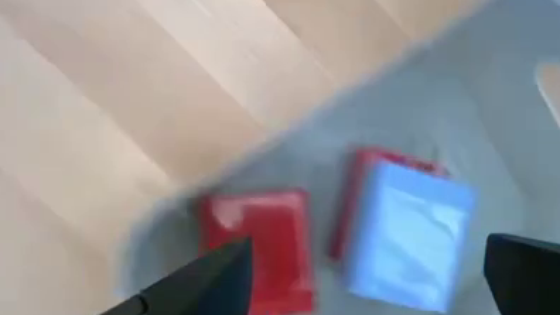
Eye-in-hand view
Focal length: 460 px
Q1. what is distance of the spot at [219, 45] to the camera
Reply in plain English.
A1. The estimated depth of the spot at [219, 45] from the camera is 23.1 centimetres.

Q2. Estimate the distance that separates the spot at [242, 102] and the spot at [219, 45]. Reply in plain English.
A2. In the real scene, the spot at [242, 102] and the spot at [219, 45] are separated by 2.9 centimetres, point to point.

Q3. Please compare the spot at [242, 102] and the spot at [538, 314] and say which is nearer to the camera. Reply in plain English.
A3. In this photo, of the spot at [242, 102] and the spot at [538, 314], the one closer to the camera is the spot at [538, 314].

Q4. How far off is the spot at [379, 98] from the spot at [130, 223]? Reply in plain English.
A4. Measured point to point, the spot at [130, 223] and the spot at [379, 98] are 13.8 centimetres apart.

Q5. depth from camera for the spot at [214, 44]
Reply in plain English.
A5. The estimated depth of the spot at [214, 44] from the camera is 23.1 centimetres.

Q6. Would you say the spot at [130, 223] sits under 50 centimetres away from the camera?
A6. yes

